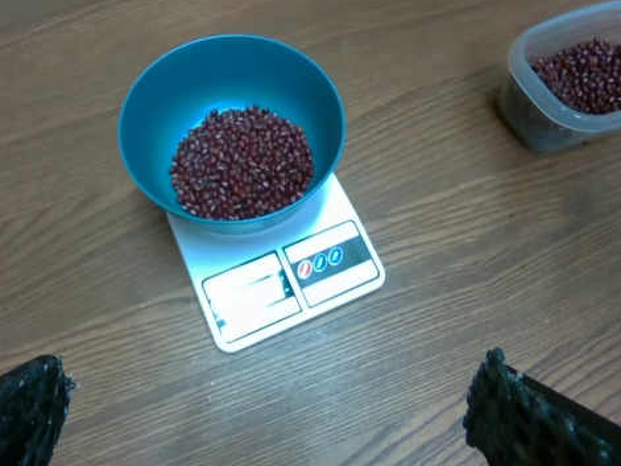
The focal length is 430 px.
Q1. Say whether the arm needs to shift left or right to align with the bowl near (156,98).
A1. Left.

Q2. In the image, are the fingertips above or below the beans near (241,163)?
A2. Below.

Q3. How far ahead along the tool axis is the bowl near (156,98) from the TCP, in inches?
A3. 11 inches.

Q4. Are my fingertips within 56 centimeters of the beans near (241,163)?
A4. Yes.

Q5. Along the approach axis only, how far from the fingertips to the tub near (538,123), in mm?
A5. 323 millimeters.

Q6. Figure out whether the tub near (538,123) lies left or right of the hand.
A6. Right.

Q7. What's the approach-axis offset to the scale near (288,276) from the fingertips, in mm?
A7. 232 millimeters.

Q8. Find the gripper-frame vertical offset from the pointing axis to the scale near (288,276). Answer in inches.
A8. 5 inches down.

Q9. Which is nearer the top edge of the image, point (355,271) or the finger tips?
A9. Point (355,271).

